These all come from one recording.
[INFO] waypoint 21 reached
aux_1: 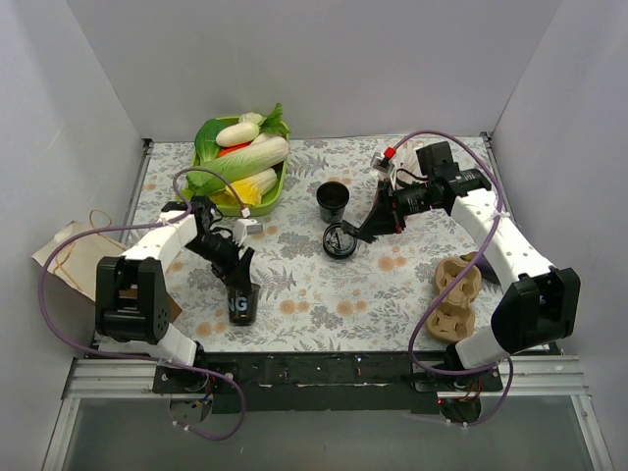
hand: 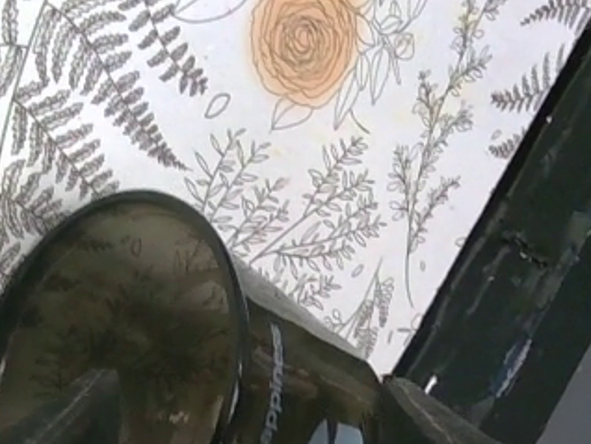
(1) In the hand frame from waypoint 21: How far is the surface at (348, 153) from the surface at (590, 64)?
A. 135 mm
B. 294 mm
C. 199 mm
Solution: A
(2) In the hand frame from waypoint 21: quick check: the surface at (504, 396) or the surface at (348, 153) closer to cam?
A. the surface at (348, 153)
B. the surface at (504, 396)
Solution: A
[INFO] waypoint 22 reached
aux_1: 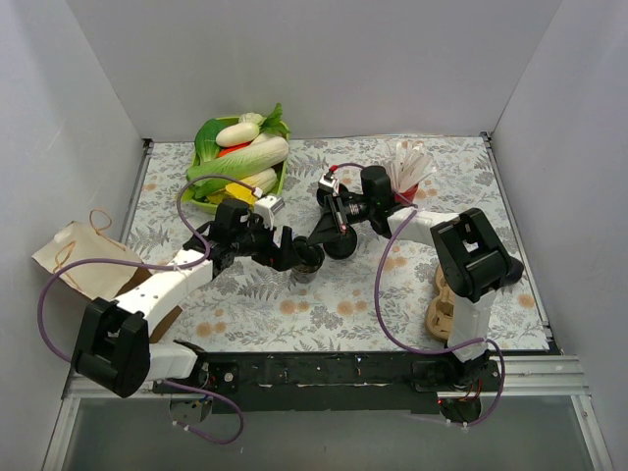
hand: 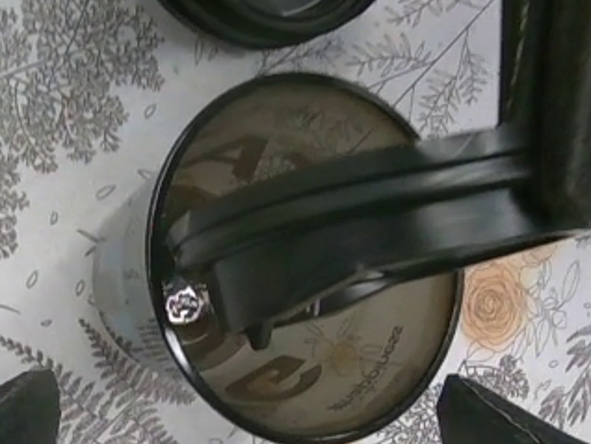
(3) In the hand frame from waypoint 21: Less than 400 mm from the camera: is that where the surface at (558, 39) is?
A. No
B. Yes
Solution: B
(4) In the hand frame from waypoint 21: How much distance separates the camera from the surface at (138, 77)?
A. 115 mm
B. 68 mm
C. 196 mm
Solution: C
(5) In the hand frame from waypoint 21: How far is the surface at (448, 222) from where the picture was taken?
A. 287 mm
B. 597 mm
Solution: A
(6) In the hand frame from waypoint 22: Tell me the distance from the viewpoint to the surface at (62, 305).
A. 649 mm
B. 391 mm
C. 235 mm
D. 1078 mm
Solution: C
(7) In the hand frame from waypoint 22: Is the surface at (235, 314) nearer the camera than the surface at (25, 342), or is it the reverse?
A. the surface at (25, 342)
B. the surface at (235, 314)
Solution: B
